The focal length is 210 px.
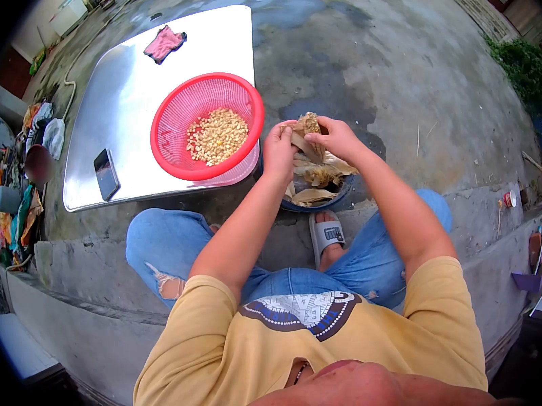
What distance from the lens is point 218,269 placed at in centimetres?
32.1

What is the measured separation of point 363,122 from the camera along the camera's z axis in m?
1.014

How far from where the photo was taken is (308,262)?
737 mm

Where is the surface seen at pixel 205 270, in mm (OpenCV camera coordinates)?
(-110, 111, 323)

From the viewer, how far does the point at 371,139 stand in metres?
1.000

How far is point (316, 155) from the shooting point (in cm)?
49.5

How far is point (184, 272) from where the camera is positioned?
343 mm

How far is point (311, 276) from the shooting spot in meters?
0.416

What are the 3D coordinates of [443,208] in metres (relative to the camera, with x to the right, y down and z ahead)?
(0.351, 0.012, 0.317)

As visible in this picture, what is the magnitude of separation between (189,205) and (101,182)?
0.537 metres

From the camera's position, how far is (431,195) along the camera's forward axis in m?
0.335

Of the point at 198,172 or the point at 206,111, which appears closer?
the point at 198,172

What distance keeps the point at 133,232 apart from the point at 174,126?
27.9 centimetres

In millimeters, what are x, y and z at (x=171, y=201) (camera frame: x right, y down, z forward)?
(-524, -5, 1013)

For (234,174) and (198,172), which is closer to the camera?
(198,172)

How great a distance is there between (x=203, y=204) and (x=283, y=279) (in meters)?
0.720

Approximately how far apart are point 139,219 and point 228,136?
0.267m

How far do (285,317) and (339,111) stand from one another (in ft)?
3.490

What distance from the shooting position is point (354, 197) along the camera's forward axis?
968mm

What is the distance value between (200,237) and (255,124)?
0.245m
